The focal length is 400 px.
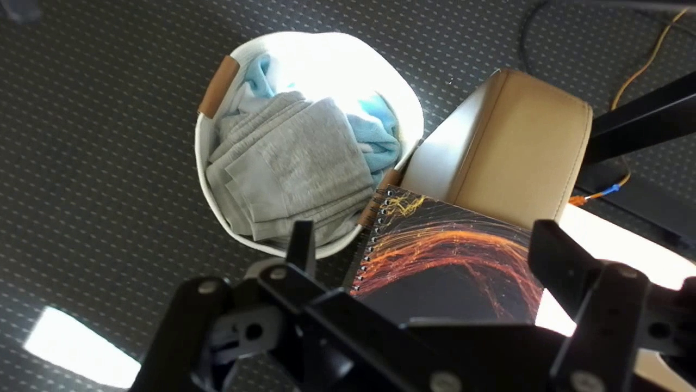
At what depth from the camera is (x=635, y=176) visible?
1.167 m

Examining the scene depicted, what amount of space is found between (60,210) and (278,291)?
3.632ft

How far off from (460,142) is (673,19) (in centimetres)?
125.1

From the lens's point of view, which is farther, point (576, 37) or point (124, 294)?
point (576, 37)

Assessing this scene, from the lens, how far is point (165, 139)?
3.329ft

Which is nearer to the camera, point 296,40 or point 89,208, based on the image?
point 296,40

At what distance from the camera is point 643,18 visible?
118.0cm

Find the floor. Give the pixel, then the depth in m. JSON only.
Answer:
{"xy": [98, 190], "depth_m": 0.987}

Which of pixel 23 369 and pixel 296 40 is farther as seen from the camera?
pixel 23 369

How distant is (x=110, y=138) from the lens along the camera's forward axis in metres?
1.005

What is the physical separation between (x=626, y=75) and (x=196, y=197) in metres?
1.240

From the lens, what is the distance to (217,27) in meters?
1.061

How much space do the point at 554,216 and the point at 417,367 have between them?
32.6 centimetres

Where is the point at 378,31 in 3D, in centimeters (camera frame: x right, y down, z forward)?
(7.8, -45.7, 110.1)

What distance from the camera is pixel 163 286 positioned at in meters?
0.970

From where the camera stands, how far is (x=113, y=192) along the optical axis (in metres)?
0.989

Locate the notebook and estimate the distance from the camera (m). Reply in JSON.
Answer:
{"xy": [448, 267], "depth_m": 0.329}

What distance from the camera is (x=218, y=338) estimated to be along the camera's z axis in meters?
0.097

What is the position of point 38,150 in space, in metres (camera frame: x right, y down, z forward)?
(-0.773, -0.115, 0.989)
